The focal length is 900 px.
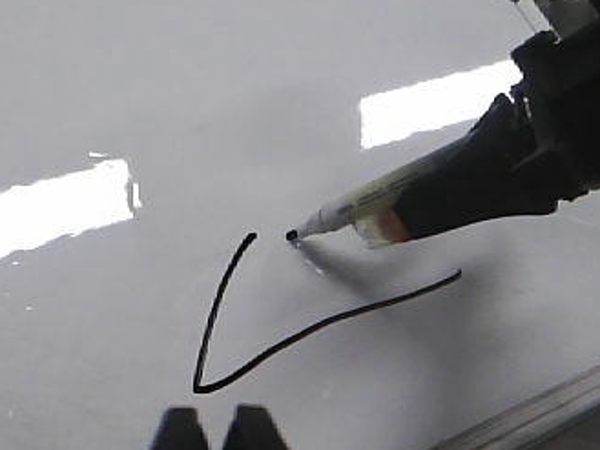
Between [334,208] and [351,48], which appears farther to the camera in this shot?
[351,48]

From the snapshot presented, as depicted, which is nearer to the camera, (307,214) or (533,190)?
(533,190)

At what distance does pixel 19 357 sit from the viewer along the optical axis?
37.1 centimetres

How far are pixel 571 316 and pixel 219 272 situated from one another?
232mm

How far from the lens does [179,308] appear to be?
0.421 meters

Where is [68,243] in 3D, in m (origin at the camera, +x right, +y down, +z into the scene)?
(-0.107, 0.009, 0.409)

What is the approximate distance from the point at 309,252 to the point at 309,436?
100 millimetres

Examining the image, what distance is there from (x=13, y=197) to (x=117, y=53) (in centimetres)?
11.4

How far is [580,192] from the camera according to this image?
41.0 cm

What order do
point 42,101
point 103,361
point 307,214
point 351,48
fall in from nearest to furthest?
point 103,361
point 42,101
point 307,214
point 351,48

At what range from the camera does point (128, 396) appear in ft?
1.271

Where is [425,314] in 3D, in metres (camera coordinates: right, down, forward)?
(0.068, 0.049, 0.498)

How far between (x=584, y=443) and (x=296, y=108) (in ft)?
1.079

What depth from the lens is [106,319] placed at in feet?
1.312

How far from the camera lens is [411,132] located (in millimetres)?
568

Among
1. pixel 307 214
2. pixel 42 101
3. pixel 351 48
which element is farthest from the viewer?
pixel 351 48

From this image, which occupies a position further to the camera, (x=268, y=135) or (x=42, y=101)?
(x=268, y=135)

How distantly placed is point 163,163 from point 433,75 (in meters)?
0.226

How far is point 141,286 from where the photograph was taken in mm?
417

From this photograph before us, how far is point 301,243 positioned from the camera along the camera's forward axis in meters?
0.479

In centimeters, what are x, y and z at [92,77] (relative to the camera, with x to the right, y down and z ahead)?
(-10.9, -7.8, 46.3)

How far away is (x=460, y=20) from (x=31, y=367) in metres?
0.415

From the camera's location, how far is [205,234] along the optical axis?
0.450m
